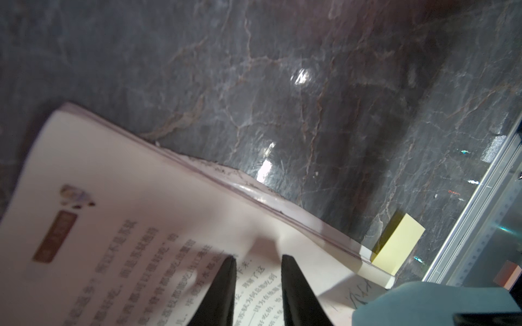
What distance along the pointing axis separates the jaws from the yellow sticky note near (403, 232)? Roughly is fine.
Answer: 6 cm.
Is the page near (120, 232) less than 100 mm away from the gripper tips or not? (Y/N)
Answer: Y.
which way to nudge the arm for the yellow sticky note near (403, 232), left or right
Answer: Right.
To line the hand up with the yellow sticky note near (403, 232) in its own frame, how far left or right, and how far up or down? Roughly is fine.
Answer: 13 cm right, 4 cm down.
